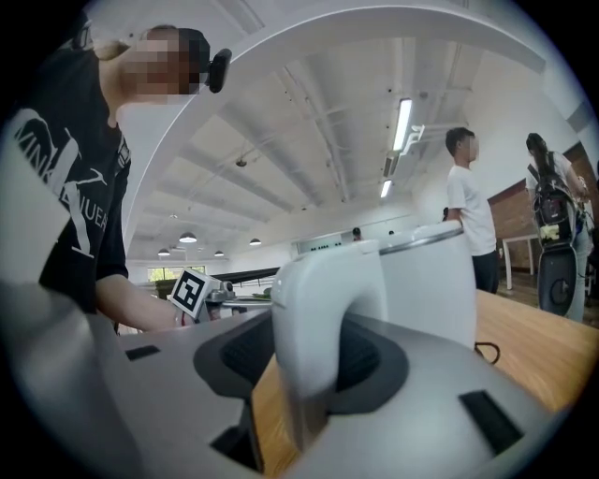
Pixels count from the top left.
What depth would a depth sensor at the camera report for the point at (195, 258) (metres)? 7.17 m.
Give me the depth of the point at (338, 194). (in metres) 6.02 m.
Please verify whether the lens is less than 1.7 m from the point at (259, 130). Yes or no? No.
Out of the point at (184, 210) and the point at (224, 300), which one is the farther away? The point at (184, 210).
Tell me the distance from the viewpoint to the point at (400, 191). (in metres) 5.35 m.
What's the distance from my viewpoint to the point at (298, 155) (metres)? 3.48 m.
